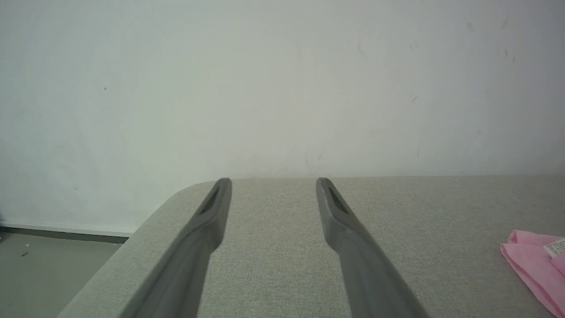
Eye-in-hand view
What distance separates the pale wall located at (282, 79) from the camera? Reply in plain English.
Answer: In camera coordinates, the pale wall located at (282, 79) has a depth of 485 mm.
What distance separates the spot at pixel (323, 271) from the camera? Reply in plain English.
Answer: In camera coordinates, the spot at pixel (323, 271) has a depth of 232 mm.
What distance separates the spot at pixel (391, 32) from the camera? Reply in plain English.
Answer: In camera coordinates, the spot at pixel (391, 32) has a depth of 413 mm.
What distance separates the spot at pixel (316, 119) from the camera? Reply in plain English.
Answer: In camera coordinates, the spot at pixel (316, 119) has a depth of 519 mm.
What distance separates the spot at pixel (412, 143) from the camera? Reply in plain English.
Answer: In camera coordinates, the spot at pixel (412, 143) has a depth of 515 mm.
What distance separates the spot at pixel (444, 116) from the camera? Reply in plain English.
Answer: In camera coordinates, the spot at pixel (444, 116) has a depth of 476 mm.
